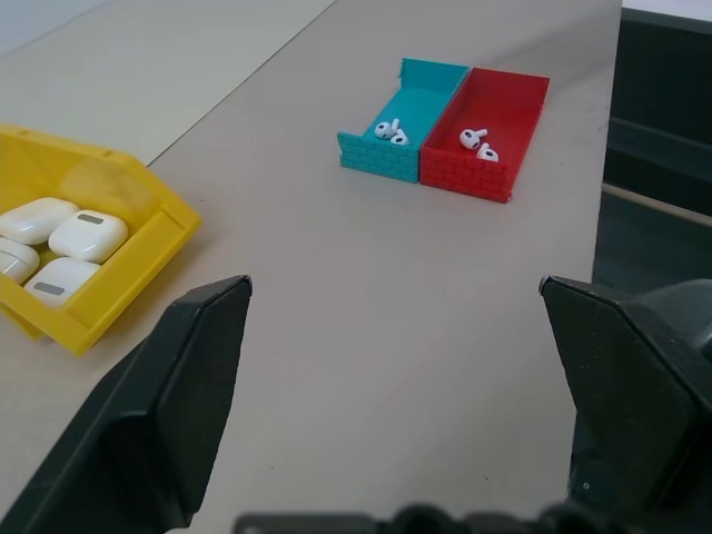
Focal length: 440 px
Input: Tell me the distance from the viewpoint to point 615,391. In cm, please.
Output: 7.6 cm.
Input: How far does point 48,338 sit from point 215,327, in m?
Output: 0.271 m.
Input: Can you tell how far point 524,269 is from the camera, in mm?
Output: 289 mm.
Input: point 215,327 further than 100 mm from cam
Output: No.
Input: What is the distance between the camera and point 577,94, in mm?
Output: 424 mm.
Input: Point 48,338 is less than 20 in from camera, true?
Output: Yes.
